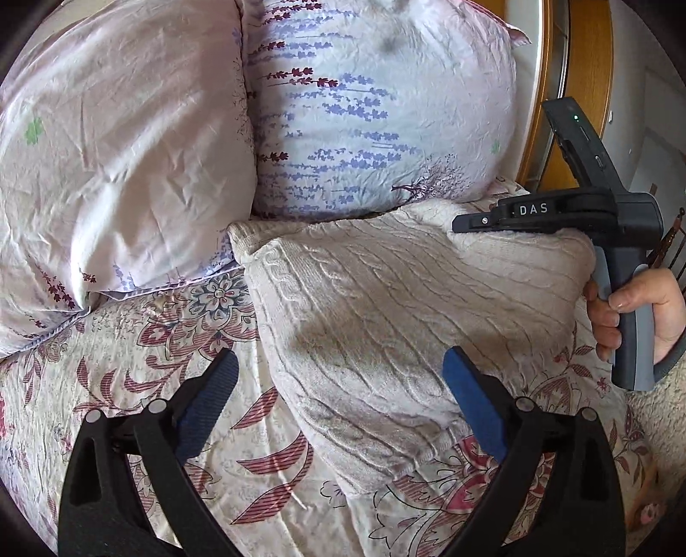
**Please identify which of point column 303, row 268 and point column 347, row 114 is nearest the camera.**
Point column 303, row 268.

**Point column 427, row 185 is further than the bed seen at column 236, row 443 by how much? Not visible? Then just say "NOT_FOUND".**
6.9 inches.

